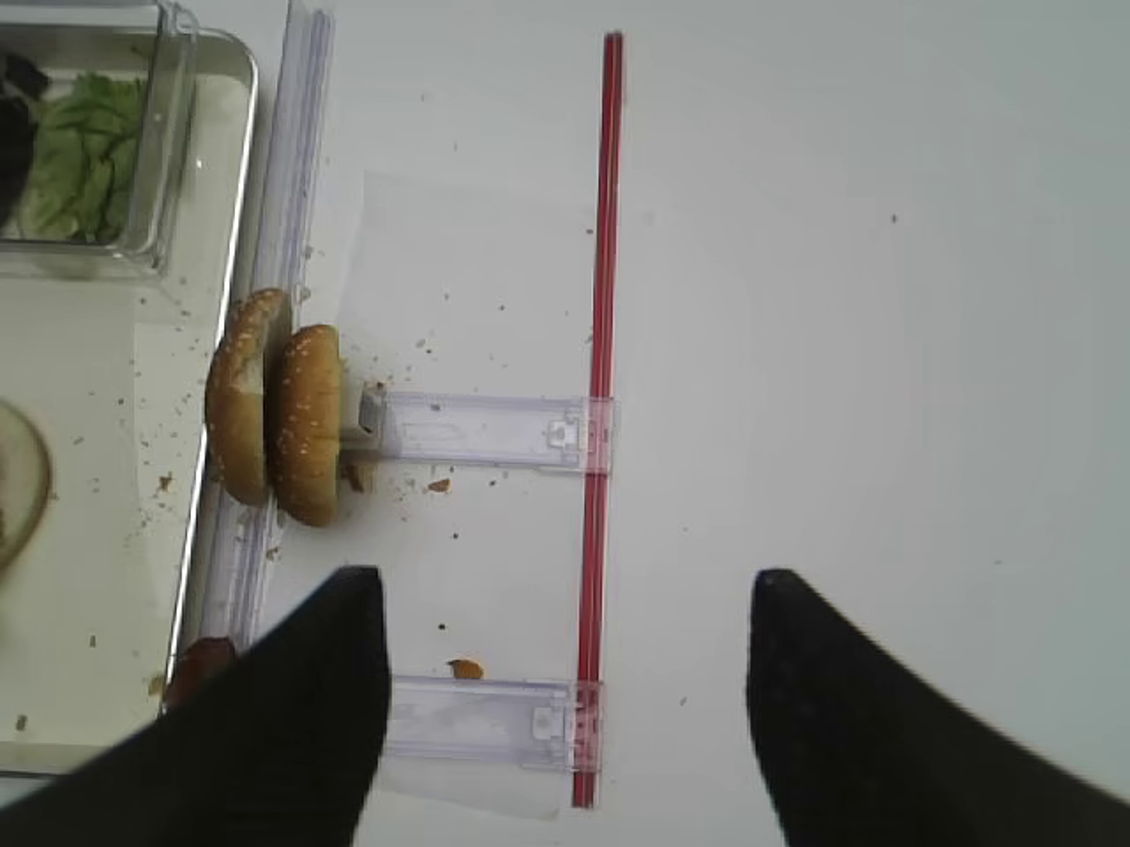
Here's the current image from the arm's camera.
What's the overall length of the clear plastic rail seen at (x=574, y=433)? 4.8 inches
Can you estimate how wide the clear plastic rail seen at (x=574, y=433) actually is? 1.3 inches
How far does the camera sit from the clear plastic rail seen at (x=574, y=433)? 17.0 inches
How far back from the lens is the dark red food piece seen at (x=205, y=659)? 13.8 inches
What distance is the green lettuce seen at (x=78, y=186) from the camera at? 17.5 inches
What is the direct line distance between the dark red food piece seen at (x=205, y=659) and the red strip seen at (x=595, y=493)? 7.3 inches
